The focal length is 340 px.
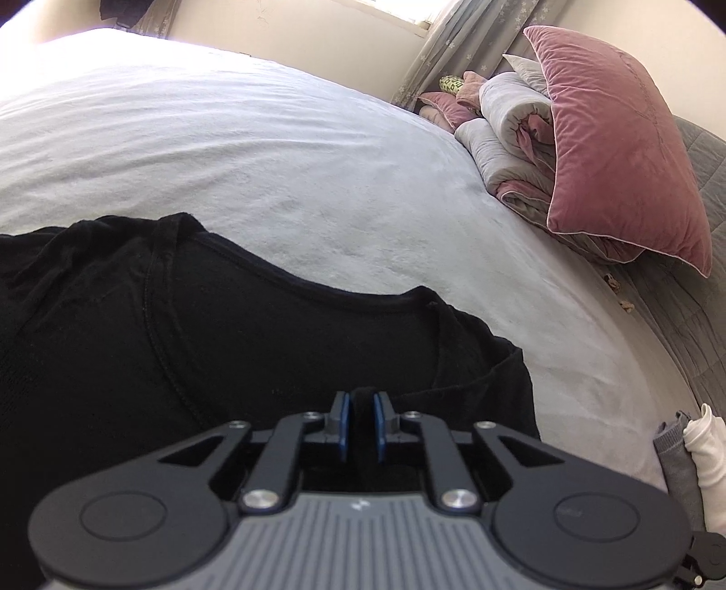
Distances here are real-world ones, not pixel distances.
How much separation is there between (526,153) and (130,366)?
77.2 centimetres

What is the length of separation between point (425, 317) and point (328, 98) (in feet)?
2.260

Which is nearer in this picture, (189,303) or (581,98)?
(189,303)

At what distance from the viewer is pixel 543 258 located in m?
0.501

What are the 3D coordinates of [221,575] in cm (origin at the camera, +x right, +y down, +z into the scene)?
(-2.2, 4.1, 3.9)

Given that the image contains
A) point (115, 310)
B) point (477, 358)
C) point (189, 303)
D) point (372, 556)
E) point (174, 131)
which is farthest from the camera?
point (174, 131)

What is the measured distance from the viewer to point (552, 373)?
27.4 cm

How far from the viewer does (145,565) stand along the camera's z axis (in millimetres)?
37

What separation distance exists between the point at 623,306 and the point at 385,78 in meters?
1.864

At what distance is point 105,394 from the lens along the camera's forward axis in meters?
0.109

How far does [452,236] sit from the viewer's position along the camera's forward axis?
37.1 centimetres

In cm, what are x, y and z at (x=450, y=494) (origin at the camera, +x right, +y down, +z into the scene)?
(1.9, 3.6, 6.2)

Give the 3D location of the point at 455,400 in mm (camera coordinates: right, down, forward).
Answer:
(55, 46, 185)

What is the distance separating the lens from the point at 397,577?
0.042 metres

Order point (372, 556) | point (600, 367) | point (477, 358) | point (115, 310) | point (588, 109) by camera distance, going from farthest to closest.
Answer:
1. point (588, 109)
2. point (600, 367)
3. point (477, 358)
4. point (115, 310)
5. point (372, 556)

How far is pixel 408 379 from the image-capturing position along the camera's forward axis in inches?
7.60

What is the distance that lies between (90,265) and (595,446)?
15.47 inches

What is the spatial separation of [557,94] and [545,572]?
30.95 inches

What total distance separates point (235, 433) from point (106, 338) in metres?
0.094

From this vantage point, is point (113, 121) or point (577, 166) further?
point (577, 166)

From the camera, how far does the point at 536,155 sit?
606 mm

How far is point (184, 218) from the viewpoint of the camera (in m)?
0.189
